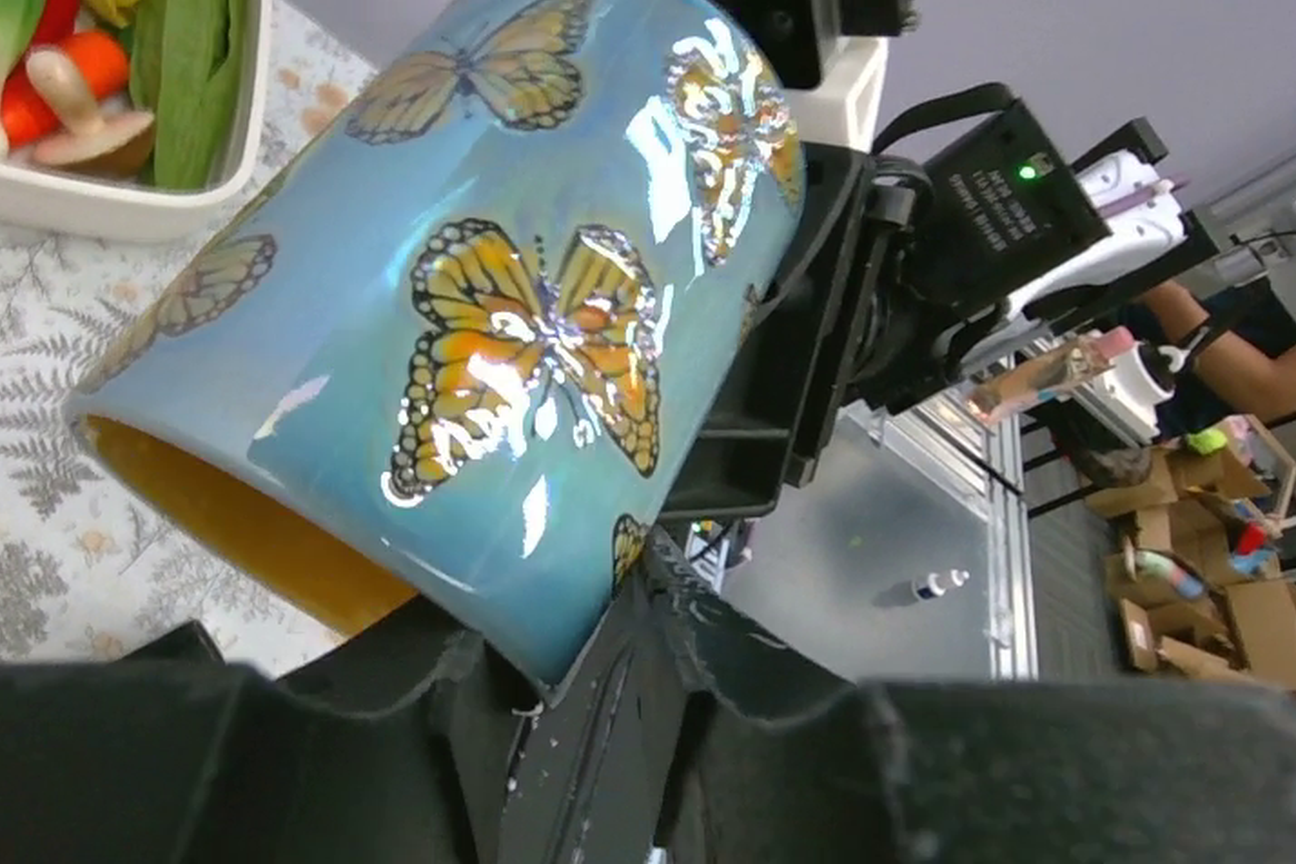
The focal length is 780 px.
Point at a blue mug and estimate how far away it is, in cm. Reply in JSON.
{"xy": [402, 396], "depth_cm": 10.1}
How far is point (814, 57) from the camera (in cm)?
21.0
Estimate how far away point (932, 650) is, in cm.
81.8
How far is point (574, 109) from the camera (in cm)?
11.9
